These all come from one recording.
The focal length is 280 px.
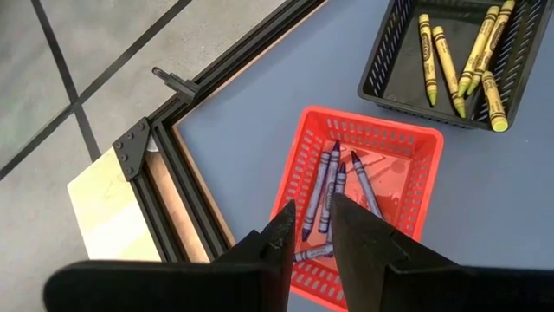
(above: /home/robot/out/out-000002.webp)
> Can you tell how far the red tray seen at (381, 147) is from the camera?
Approx. 0.262 m.
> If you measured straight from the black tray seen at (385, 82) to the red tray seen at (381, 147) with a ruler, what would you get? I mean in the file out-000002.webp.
Approx. 0.067 m.
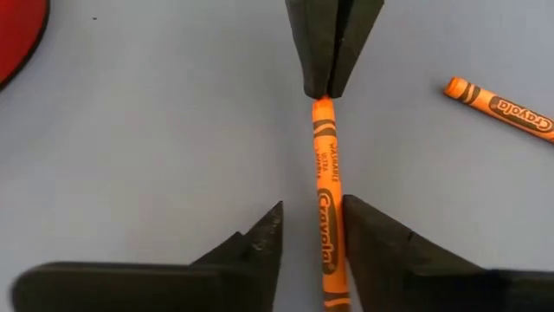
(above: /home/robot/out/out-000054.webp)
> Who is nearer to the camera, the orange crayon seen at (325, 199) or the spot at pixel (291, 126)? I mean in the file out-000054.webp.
The orange crayon seen at (325, 199).
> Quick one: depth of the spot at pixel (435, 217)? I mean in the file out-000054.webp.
Approx. 0.110 m.
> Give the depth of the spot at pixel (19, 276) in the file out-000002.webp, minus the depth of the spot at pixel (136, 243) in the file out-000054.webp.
1.415 m.
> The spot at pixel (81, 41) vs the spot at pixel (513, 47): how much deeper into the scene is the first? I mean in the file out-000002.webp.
Approx. 1.386 m.
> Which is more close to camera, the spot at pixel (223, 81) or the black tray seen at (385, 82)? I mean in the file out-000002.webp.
The black tray seen at (385, 82).
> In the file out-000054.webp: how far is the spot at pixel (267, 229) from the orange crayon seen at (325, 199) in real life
Approx. 0.031 m.
